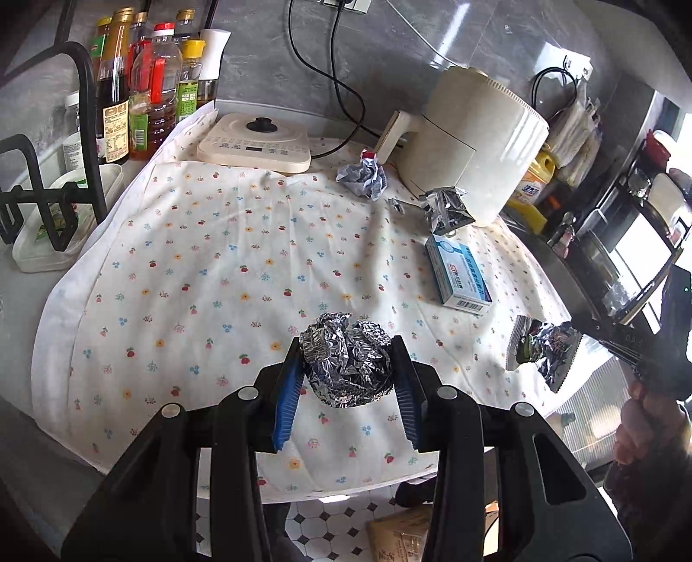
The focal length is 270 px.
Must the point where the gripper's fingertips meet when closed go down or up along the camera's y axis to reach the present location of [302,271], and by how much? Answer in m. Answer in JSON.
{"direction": "up", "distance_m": 0.040}

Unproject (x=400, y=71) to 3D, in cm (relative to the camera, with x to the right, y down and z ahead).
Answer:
(11.4, -42.7, 42.3)

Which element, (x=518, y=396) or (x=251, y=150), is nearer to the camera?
(x=518, y=396)

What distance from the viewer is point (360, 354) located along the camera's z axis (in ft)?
0.319

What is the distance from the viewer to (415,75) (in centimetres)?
43.0

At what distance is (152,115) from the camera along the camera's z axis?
0.246 meters

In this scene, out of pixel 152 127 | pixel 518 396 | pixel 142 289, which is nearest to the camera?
pixel 142 289

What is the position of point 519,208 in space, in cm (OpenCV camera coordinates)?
(51.4, -20.2, 64.6)

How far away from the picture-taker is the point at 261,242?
251 millimetres

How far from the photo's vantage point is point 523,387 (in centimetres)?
22.6

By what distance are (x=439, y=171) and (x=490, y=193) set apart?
10.1 cm

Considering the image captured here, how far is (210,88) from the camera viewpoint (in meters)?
0.343

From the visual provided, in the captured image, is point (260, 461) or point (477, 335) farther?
point (477, 335)

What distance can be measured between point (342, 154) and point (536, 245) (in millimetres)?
608

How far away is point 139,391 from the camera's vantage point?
12.2 cm

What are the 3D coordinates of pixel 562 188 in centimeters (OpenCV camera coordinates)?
(71.4, -29.1, 62.2)

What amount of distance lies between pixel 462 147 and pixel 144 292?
0.431 metres

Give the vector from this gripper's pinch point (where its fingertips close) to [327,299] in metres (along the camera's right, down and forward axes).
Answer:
(-0.015, -0.015, 0.097)

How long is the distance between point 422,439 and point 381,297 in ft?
0.597

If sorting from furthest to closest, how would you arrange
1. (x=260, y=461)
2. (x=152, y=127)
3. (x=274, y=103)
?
(x=274, y=103) → (x=152, y=127) → (x=260, y=461)

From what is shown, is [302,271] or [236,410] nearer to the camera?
[236,410]

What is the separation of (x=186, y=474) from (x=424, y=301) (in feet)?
0.847

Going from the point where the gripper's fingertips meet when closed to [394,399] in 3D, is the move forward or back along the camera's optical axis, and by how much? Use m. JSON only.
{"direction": "forward", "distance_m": 0.049}

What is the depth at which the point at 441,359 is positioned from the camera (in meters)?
0.222

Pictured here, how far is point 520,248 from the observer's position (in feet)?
1.408

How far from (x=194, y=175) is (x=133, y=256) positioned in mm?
139

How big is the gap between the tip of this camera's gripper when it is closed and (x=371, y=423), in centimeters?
7.5
